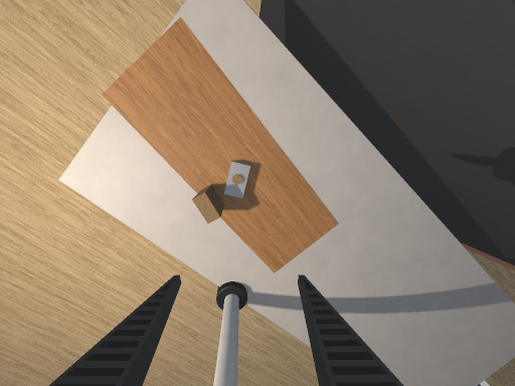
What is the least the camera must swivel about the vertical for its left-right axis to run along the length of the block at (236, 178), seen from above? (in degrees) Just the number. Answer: 76
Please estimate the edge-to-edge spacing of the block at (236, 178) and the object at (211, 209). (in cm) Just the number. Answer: 1.8
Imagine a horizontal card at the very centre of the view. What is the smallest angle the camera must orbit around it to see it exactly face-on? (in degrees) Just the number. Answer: 14
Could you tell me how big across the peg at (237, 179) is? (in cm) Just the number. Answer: 2.3
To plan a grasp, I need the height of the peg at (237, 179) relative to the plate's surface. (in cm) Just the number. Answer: 0.8
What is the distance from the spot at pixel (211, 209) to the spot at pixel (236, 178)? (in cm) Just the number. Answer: 9.6
